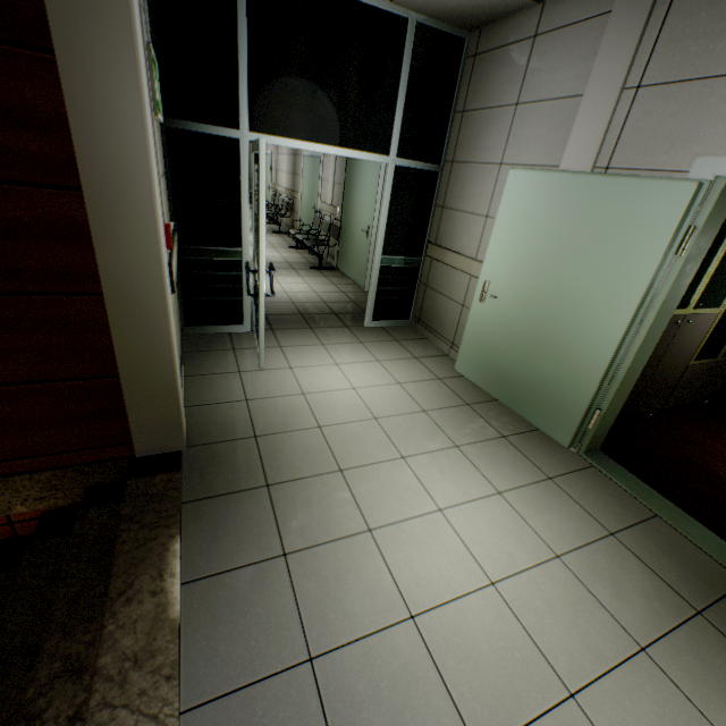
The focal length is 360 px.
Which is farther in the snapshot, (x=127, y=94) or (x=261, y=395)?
(x=261, y=395)

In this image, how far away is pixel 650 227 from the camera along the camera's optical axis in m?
2.36

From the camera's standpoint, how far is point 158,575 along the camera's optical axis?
5.74 ft

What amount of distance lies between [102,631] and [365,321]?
401 cm

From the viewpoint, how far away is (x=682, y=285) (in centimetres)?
242

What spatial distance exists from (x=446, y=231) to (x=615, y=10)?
2.20 meters

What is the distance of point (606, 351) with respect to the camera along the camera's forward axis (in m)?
2.68

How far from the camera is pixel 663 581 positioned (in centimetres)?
208

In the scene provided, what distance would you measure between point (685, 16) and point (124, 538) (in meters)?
4.42

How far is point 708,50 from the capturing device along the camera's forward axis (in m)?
2.12

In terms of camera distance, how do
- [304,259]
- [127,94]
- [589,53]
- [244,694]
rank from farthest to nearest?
1. [304,259]
2. [589,53]
3. [127,94]
4. [244,694]

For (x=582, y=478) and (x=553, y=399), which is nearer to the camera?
(x=582, y=478)

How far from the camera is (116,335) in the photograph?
6.57 ft

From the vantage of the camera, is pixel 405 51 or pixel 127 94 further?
pixel 405 51

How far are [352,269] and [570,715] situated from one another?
656 cm

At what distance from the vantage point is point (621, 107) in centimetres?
257

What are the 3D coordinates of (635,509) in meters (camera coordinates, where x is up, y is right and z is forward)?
(-1.04, 1.93, 2.56)

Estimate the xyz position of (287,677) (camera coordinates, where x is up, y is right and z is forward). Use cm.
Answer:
(-127, -31, 147)

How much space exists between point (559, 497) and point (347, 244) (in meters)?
5.92

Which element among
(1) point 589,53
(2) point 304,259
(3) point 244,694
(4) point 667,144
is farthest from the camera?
(2) point 304,259

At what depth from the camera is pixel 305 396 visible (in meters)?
3.29

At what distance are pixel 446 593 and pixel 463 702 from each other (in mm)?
434

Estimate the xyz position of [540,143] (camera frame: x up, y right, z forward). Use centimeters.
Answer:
(191, 154, 316)
